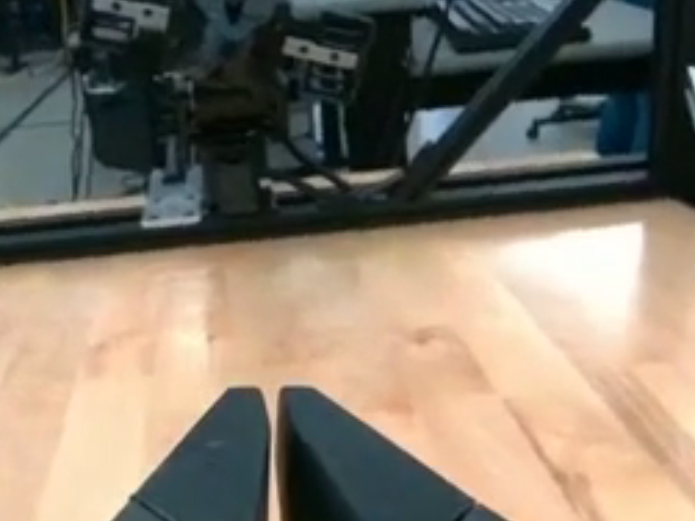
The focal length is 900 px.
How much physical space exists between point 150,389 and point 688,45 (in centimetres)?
50.3

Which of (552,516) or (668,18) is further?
(668,18)

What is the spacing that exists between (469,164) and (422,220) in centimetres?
11.9

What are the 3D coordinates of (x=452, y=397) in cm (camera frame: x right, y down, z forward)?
(5.3, 7.3, 49.0)

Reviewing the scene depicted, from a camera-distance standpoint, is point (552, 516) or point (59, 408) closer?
point (552, 516)

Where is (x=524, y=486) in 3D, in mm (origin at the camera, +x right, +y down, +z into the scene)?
(76, 100, 410)

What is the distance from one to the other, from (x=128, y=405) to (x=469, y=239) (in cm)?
33.1

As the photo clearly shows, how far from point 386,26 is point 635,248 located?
22.46 inches

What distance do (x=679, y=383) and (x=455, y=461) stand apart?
0.453 ft

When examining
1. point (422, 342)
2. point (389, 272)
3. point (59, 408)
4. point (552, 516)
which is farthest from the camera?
point (389, 272)

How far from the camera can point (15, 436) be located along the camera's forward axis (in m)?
0.465

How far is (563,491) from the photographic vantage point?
40.8cm

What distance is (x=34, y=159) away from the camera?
3.552 metres

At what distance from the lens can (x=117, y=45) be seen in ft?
1.838

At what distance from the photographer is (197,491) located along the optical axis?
0.246ft

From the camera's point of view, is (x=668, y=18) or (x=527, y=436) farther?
(x=668, y=18)

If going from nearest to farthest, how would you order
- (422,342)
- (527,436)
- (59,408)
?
(527,436)
(59,408)
(422,342)

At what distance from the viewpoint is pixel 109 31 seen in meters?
0.555

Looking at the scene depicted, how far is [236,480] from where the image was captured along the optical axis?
0.078 m

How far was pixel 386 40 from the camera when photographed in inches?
45.21

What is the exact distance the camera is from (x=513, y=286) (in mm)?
629

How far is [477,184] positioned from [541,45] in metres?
0.135

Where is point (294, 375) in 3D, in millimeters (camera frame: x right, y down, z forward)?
(-32, 67, 521)
